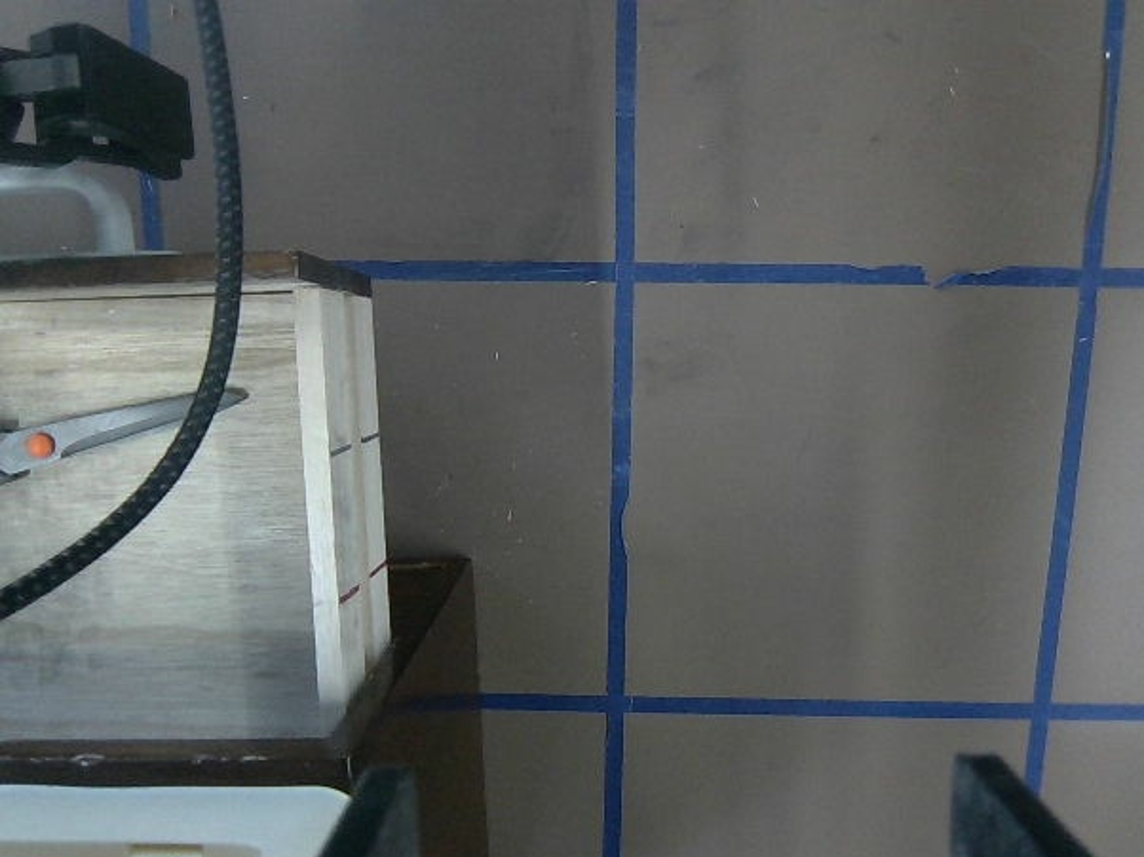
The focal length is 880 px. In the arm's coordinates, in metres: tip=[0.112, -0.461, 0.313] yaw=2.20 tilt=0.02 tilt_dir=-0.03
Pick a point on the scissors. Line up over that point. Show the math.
Scissors: pixel (27, 447)
Spot straight below the gripper: (647, 493)
Error right in the image ≈ -0.250 m
Error up in the image ≈ 0.044 m
Image right, in the arm's axes = (cos(yaw), sin(yaw)) = (cos(2.20), sin(2.20)) = (-0.589, 0.808)
Image up, in the arm's axes = (-sin(yaw), cos(yaw)) = (-0.808, -0.589)
Move = error right · image right + error up · image up = -0.250 · (-0.589, 0.808) + 0.044 · (-0.808, -0.589) = (0.112, -0.228) m
Goal = tip + move = (0.112, -0.461) + (0.112, -0.228) = (0.224, -0.689) m
Length of the move = √(0.112² + (-0.228)²) = 0.254 m
Lined up already (within 0.02 m)? 0.254 ≥ 0.02, so no
